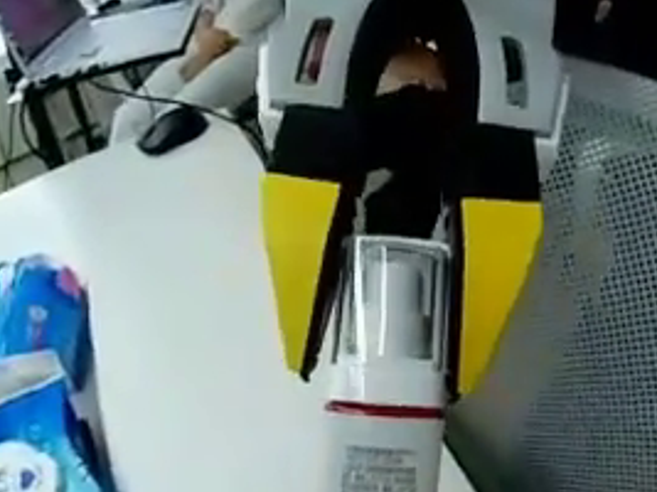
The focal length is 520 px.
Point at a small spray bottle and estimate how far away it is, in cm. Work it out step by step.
Pixel: (390, 311)
Opposite edges: (326, 472), (436, 482)
Span in pixels = √((436 − 326)² + (482 − 472)²) = 110 px
Real span ≈ 2.4 cm
Distance = focal length × real span ÷ span in pixels = 520 × 2.4 ÷ 110 = 11.3 cm
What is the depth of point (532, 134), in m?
0.126
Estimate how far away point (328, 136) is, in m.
0.129
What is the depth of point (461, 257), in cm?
11.9
